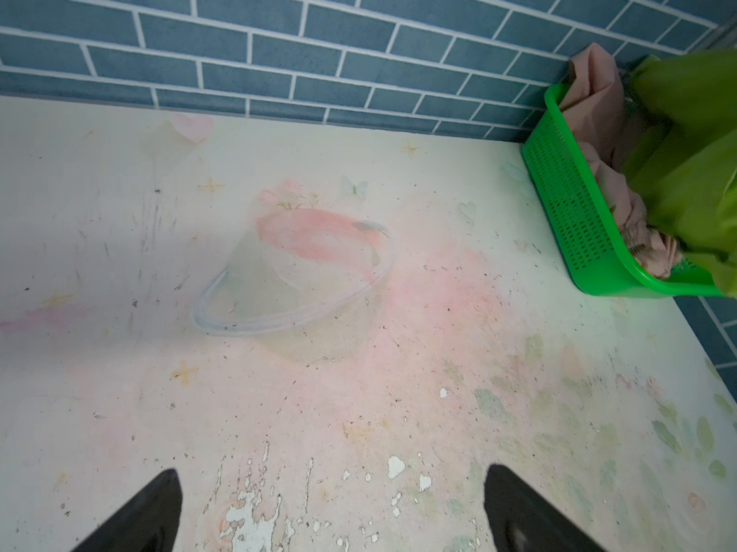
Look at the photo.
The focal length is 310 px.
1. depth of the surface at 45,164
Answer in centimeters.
The surface at 45,164 sits about 31.4 cm away.
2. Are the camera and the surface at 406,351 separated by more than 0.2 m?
Yes.
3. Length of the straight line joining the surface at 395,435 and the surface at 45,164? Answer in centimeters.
That's roughly 48.0 cm.
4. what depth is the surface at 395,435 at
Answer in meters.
It's 0.335 m away.
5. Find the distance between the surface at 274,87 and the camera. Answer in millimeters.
Depth: 447 mm.
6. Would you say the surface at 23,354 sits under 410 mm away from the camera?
Yes.
